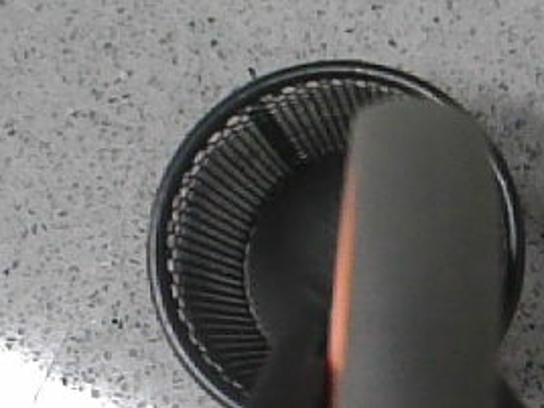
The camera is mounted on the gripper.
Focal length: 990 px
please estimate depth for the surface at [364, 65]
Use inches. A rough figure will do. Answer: 10 in.
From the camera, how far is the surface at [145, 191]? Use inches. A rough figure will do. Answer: 14 in.
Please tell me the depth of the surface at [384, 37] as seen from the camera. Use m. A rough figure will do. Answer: 0.34 m.
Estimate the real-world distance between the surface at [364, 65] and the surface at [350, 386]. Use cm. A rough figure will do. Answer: 17 cm.
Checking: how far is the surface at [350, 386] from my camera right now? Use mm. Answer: 77 mm.
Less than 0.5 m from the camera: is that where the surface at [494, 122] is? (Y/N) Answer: Y.
